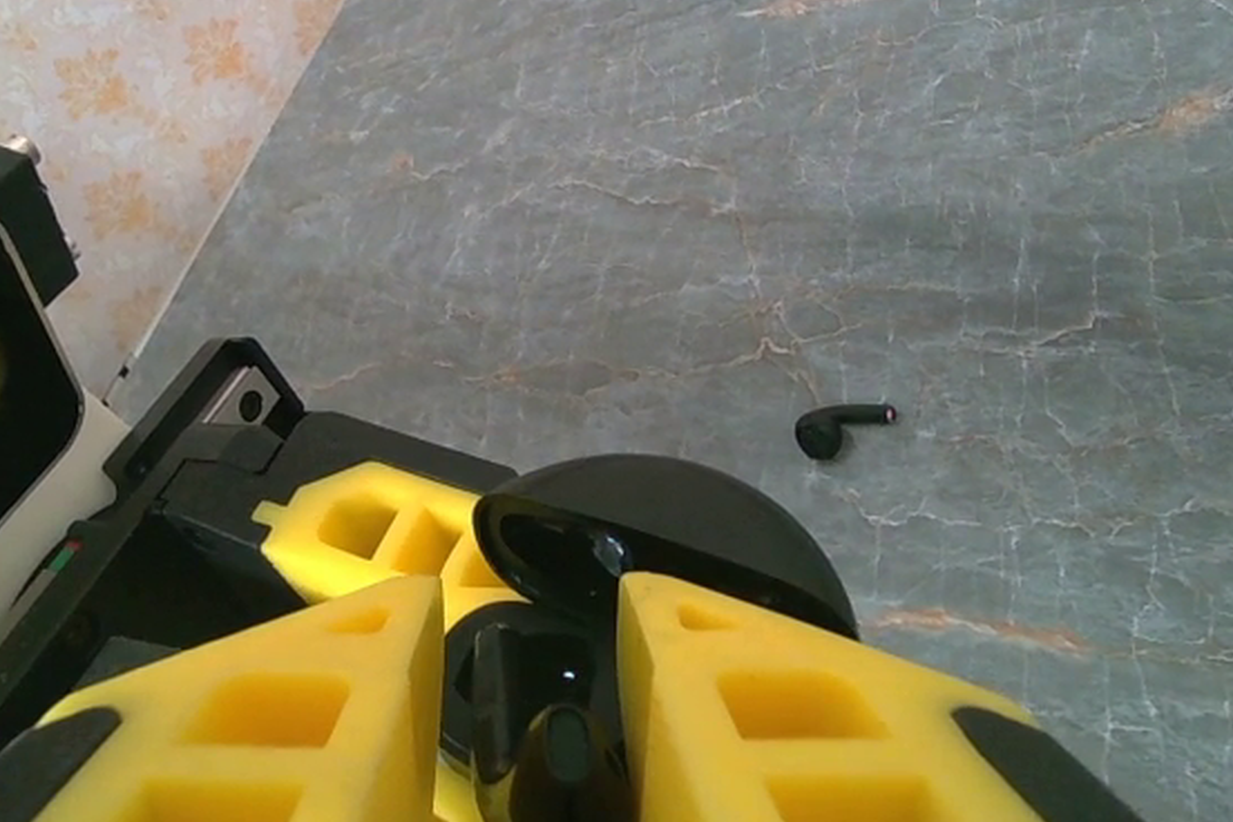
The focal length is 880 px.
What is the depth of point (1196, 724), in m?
0.214
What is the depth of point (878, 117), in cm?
33.9
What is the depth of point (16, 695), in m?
0.113
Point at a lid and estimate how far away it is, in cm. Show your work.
Pixel: (572, 526)
Edge pixels: (475, 530), (821, 550)
Size in the image = √((821 - 475)² + (550 - 530)²) = 347 px
Actual size ≈ 4.3 cm
Distance = focal length × actual size / size in the image = 880 × 4.3 / 347 = 10.9 cm
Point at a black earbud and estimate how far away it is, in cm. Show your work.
Pixel: (820, 427)
Edge pixels: (800, 447), (871, 404)
Size in the image = √((871 - 800)² + (447 - 404)²) = 83 px
Actual size ≈ 2.8 cm
Distance = focal length × actual size / size in the image = 880 × 2.8 / 83 = 29.7 cm
